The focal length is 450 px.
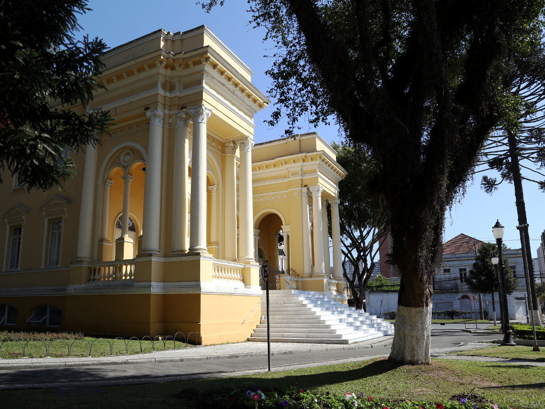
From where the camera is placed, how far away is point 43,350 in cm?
1139

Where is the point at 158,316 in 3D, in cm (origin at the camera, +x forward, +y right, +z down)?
(1505, -384, 376)

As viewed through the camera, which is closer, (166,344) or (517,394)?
(517,394)

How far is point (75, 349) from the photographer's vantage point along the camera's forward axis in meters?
11.8

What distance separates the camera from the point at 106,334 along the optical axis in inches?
606

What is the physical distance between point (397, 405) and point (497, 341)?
45.7 feet

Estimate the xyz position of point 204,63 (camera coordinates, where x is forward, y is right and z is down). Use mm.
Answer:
(16578, -2507, -5220)

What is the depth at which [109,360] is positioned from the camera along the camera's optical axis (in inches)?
406

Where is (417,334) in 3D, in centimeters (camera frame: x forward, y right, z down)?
(862, 272, 244)

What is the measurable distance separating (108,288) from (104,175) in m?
5.15

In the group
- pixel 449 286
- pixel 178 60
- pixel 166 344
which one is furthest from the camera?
pixel 449 286

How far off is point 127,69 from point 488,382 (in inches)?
615

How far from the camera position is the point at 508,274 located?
37121 mm

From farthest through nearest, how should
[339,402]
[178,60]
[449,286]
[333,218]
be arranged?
1. [449,286]
2. [333,218]
3. [178,60]
4. [339,402]

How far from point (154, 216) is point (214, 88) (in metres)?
5.53

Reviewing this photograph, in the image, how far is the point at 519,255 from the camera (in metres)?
57.1

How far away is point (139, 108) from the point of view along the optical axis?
1722 cm

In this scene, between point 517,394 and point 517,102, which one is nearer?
point 517,394

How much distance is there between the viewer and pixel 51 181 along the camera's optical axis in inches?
301

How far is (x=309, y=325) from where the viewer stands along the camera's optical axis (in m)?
17.3

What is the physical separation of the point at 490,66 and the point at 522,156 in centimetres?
1740

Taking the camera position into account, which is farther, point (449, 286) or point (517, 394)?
point (449, 286)

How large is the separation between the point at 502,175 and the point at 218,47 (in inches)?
706
